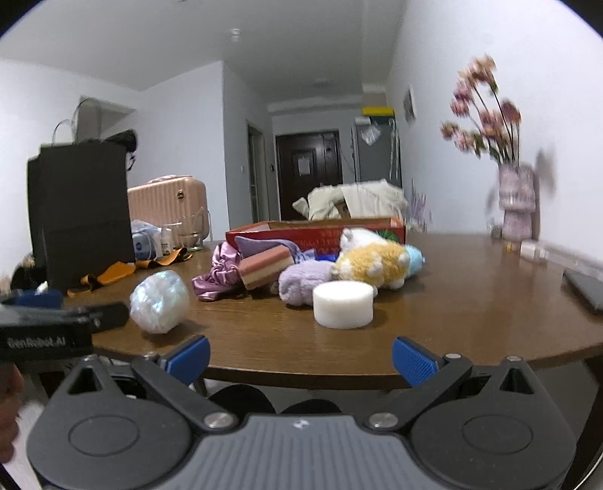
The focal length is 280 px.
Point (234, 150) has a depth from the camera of 10 ft.
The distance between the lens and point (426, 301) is 1 ft.
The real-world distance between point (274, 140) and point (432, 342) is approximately 17 ft.
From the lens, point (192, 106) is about 9 ft away.
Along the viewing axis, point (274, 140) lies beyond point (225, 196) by 6 ft.
